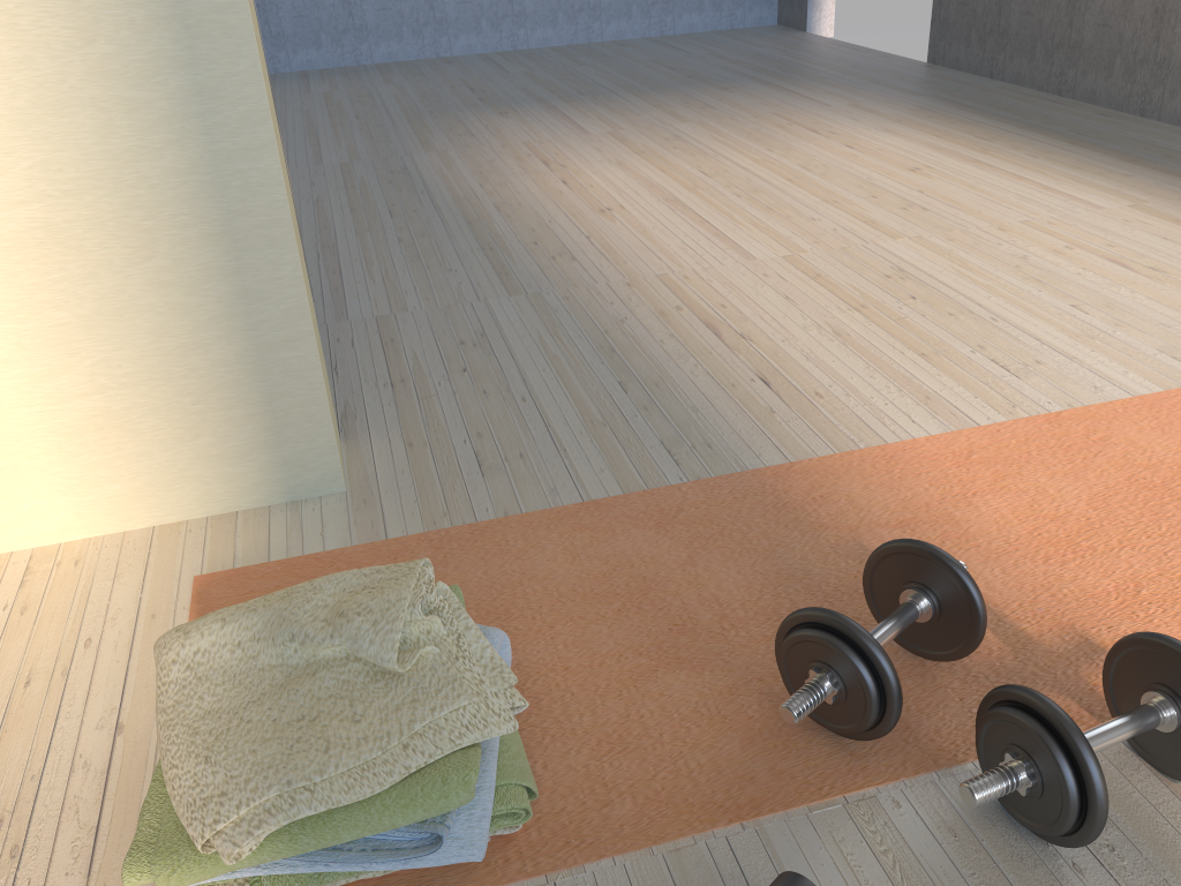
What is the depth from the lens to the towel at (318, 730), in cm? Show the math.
Edges: (164, 782), (484, 631)
Physical span across the view ~ 40.6 cm
Span in pixels = sqrt((484 - 164)**2 + (782 - 631)**2) = 354 px
Focal length ~ 1020 px
Depth = focal length * physical span / span in pixels = 1020 * 40.6 / 354 = 117.0 cm
